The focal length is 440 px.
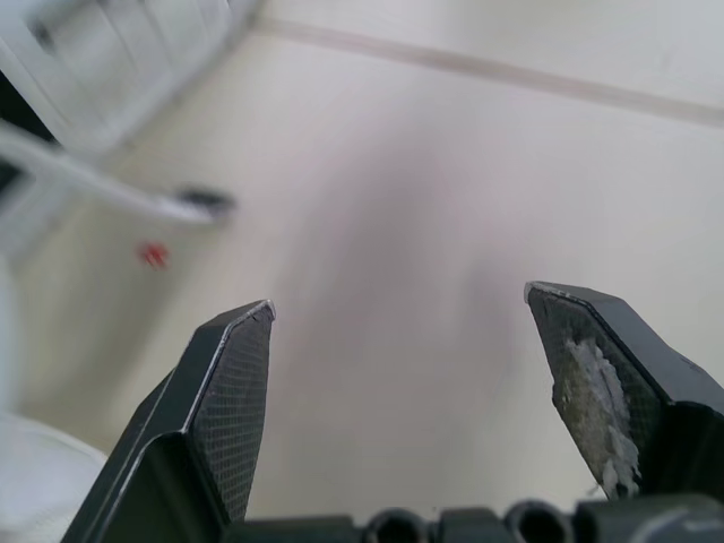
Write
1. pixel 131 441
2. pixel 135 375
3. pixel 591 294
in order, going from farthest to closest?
pixel 135 375, pixel 591 294, pixel 131 441

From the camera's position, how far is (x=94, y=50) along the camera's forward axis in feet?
0.588

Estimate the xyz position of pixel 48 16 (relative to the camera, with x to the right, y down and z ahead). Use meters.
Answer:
(-0.117, -0.096, 0.165)

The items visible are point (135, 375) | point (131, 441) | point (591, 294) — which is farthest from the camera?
point (135, 375)

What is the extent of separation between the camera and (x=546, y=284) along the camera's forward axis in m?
0.098

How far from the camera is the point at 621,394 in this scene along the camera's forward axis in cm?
6.7

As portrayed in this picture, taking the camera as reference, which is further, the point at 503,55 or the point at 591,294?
the point at 503,55

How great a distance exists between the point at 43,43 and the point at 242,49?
0.086 meters

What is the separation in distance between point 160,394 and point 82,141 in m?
0.177

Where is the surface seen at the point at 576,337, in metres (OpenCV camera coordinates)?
(0.039, 0.012, 0.080)

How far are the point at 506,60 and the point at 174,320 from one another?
7.18 inches

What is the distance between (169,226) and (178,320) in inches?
1.66

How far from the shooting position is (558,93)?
190mm

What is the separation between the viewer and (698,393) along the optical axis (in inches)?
2.33

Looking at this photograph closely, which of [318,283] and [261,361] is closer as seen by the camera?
[261,361]

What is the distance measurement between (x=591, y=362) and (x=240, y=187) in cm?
15.7

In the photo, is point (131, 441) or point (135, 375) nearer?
point (131, 441)

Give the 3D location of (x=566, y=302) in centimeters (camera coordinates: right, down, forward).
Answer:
(3.9, 0.5, 8.3)

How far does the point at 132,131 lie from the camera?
207 millimetres

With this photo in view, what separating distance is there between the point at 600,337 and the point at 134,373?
159 millimetres

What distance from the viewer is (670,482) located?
0.199ft

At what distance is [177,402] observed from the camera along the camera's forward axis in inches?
2.51

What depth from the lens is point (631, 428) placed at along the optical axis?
6.5cm
